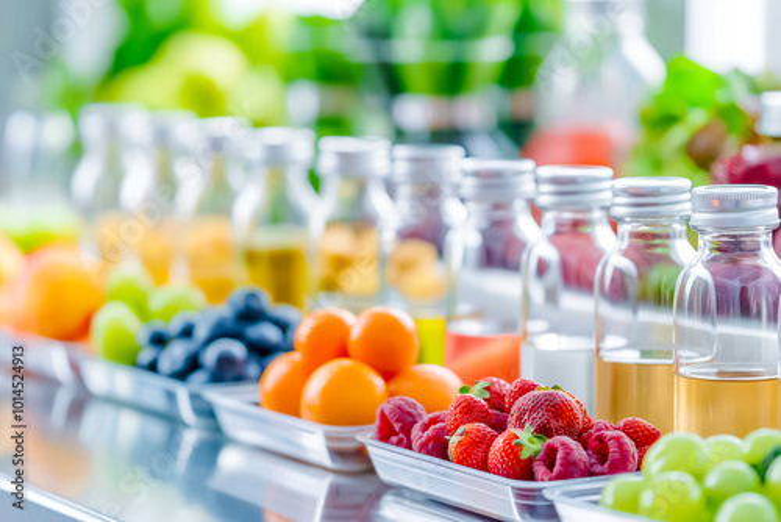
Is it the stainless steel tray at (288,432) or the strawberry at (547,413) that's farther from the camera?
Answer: the stainless steel tray
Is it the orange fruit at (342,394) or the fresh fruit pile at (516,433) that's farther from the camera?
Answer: the orange fruit
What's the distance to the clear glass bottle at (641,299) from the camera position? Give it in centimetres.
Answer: Looks like 91.3 centimetres.
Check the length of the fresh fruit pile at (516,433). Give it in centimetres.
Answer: That's around 11.3 centimetres.
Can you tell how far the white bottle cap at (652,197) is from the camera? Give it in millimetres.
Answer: Maybe 891 millimetres.
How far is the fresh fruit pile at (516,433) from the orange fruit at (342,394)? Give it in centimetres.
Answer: Straight line: 14.5 centimetres.
